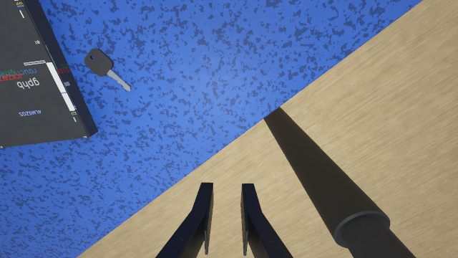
how much to nudge the hand left or right for the key
(in centimeters) Leave out the unit. Use signs: + is right.

-13.2

How far apart sideways are the gripper tips and the point at (33,69), and in what direction in centimeters? Leave out the unit. Use signs: + is right.

-19.1

how far ahead of the gripper tips is the key along its axis
(in centimeters) Leave out the unit.

10.3

How far the fingers are from the point at (296,59) in centimeters? Leave out the unit.

15.9

The point at (133,97), left of the hand or right of it?

left

